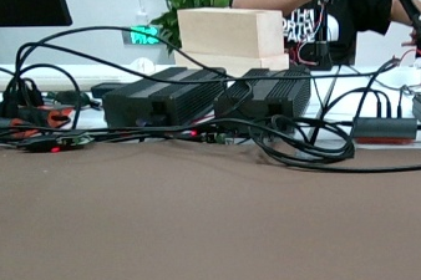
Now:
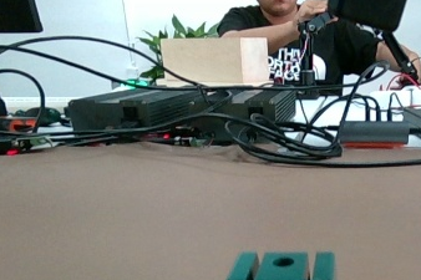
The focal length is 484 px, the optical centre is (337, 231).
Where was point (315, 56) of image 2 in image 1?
[329, 17]
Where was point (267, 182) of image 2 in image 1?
[288, 190]
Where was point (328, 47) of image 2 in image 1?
[341, 5]
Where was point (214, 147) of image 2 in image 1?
[238, 142]
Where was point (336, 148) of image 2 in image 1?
[349, 149]
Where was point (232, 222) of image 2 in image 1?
[261, 239]
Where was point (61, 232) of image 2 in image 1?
[121, 249]
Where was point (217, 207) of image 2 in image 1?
[247, 221]
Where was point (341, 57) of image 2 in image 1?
[356, 15]
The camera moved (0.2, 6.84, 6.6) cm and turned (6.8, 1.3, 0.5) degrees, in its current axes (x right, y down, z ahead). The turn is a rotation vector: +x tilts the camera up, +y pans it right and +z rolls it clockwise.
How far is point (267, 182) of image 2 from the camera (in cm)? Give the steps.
Same point in image 1: (288, 190)
Lens distortion: small
With the camera's turn undone = (288, 190) rotated by (-6.8, -1.3, -0.5) degrees = (277, 248)
Shift in y = 248 - 182 = 66 px
Pixels from centre = 248 - 231 = 17 px
Depth = (focal length · move down - pixels from centre · move ahead) / shift = (484 · 6.84 - 17 · 6.6) / 66 = (3310.56 - 112.2) / 66 = 3198.36 / 66 = 48.5 cm
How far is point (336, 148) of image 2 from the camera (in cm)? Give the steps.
Same point in image 1: (349, 149)
Lens distortion: small
With the camera's turn undone = (349, 149) rotated by (-6.8, -1.3, -0.5) degrees = (337, 207)
Shift in y = 207 - 148 = 59 px
Pixels from centre = 207 - 231 = -24 px
Depth = (focal length · move down - pixels from centre · move ahead) / shift = (484 · 6.84 - (-24) · 6.6) / 59 = (3310.56 - (-158.4)) / 59 = 3468.96 / 59 = 58.8 cm
